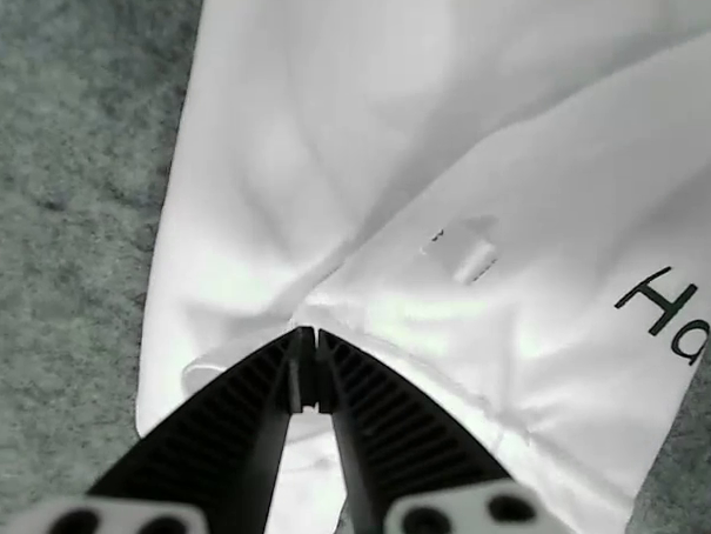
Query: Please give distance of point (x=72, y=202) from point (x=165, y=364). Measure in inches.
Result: approximately 2 inches
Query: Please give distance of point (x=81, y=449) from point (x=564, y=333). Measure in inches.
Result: approximately 7 inches
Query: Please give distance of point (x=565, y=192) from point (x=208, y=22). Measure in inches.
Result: approximately 4 inches
